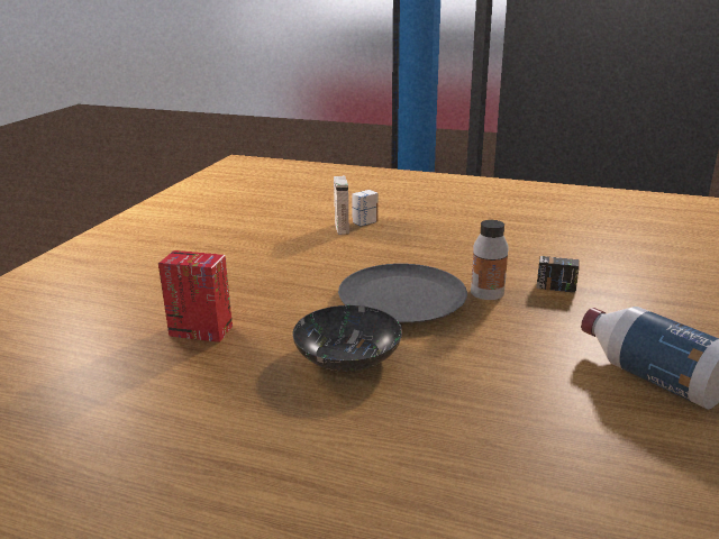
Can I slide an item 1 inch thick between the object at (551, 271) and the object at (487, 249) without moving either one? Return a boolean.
True
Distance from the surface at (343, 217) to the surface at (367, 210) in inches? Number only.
2
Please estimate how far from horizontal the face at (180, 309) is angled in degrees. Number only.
90
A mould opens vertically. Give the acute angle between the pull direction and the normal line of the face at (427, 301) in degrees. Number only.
0
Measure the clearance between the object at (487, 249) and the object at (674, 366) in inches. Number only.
6
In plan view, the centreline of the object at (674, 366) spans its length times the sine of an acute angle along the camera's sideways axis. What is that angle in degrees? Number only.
39
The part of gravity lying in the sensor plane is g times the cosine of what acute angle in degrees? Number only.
25
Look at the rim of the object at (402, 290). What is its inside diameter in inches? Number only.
6
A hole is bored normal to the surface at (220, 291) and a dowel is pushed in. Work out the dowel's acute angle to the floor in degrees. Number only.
0
